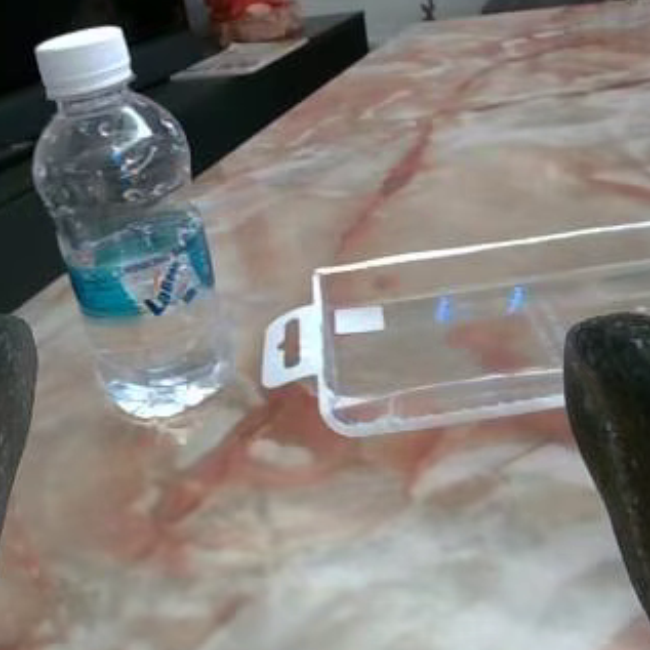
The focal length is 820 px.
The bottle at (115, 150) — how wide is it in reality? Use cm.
~4.6 centimetres
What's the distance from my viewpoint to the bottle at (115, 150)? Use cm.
~25.8 centimetres
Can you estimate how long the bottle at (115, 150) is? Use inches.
~5.2 inches
